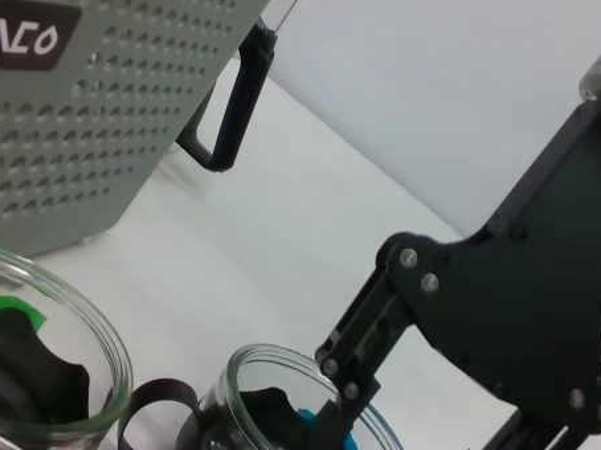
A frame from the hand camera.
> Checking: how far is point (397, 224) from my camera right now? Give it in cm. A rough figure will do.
76 cm
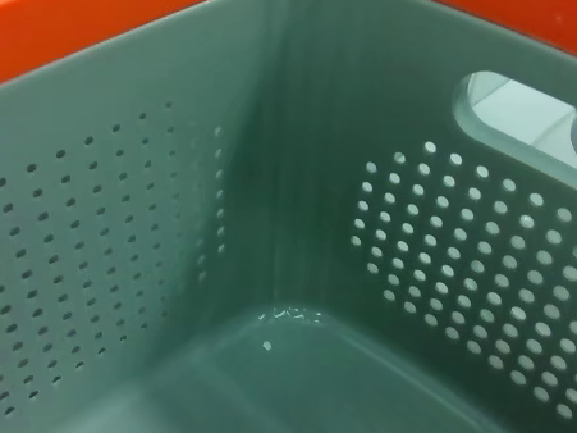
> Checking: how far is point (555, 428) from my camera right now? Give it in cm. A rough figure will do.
31 cm
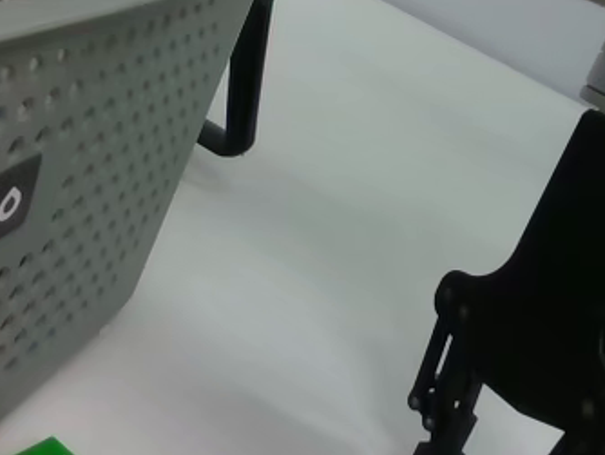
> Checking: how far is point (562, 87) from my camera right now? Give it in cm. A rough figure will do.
91 cm
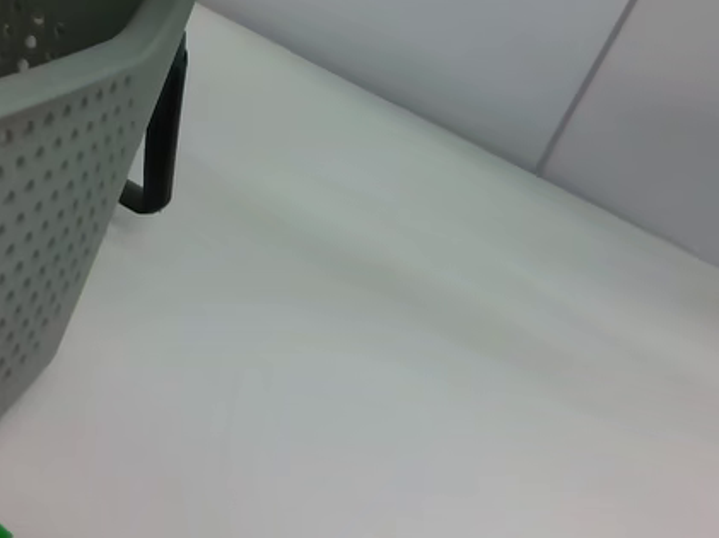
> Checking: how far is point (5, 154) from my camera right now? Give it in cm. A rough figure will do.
25 cm
